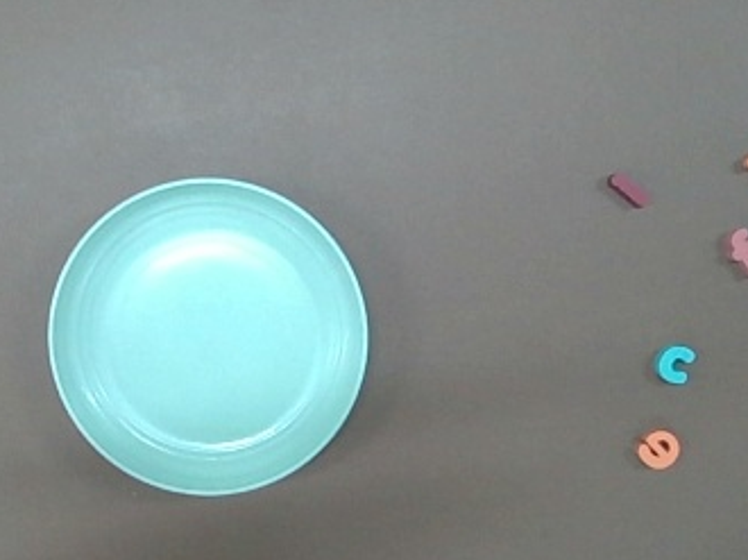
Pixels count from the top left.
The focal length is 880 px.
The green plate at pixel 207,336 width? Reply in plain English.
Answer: Probably around 19.8cm.
